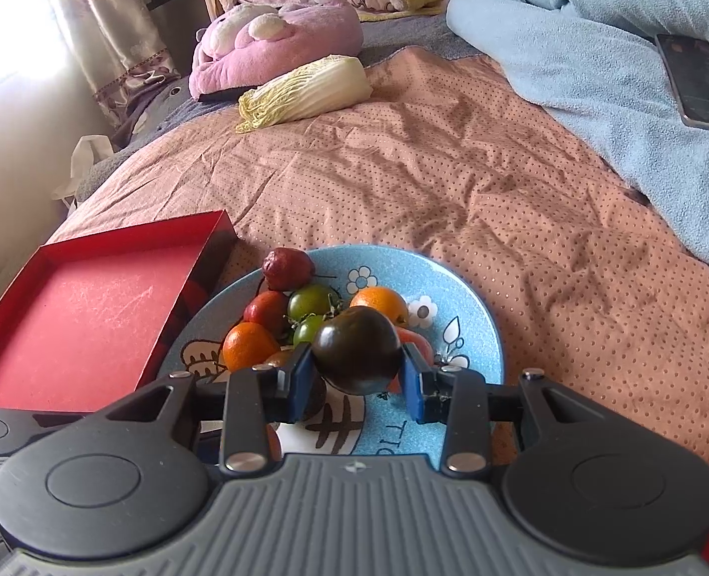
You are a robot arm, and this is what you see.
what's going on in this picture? a gripper is holding a dark round tomato-like thing over a blue plate of small fruits and veggies, with a red tray beside it on a bed.
depth of the napa cabbage at <307, 91>
Answer in a sentence. The napa cabbage at <307, 91> lies at roughly 0.448 m from the camera.
Judge whether the blue cartoon plate at <477, 330> lies more than 0.3 m away from the camera. Answer yes or no. no
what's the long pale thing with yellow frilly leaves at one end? a napa cabbage
the depth at pixel <481, 62>? Tell me briefly. Judging by eye, pixel <481, 62> is 0.493 m from the camera.
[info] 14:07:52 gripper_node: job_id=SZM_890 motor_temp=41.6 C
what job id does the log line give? SZM_890
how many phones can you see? there's one phone.
